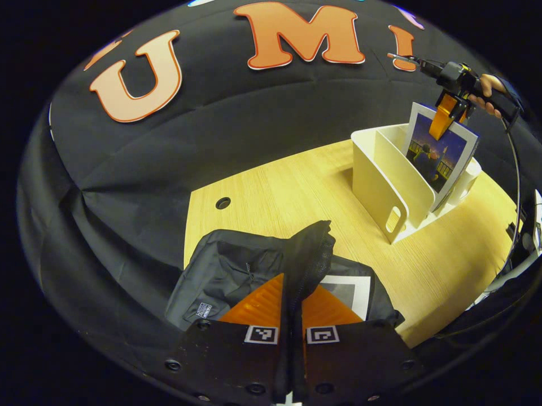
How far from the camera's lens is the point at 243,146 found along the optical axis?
0.582 meters

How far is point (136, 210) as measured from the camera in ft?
2.152

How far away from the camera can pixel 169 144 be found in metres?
0.490

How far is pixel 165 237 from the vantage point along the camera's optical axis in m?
0.748

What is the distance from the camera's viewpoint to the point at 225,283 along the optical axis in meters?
0.308

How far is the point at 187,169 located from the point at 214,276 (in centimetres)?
45.1

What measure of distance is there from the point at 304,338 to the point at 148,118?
2.029 ft

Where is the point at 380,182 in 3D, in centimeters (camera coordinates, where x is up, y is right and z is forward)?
(4.9, 22.4, 32.0)

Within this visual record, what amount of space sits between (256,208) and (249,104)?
1.168ft

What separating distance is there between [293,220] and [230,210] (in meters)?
0.215

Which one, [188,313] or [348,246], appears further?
[348,246]

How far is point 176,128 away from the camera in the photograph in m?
0.453

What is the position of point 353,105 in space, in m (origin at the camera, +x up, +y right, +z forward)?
(0.403, 0.283, 0.509)

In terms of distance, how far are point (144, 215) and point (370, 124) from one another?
1.078 metres

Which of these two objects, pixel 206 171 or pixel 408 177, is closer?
pixel 408 177

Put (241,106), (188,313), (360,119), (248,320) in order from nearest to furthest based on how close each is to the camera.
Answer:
(248,320) → (188,313) → (241,106) → (360,119)

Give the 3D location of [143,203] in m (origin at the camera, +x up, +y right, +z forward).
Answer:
(0.000, -0.565, 0.656)

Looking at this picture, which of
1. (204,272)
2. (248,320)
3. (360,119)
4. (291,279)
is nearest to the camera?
(248,320)

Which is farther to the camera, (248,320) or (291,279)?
(291,279)

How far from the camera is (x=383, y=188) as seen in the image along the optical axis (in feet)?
1.039

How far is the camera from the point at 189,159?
0.566 metres

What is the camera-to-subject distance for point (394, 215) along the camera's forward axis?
33.5cm

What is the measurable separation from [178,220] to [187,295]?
0.576 metres
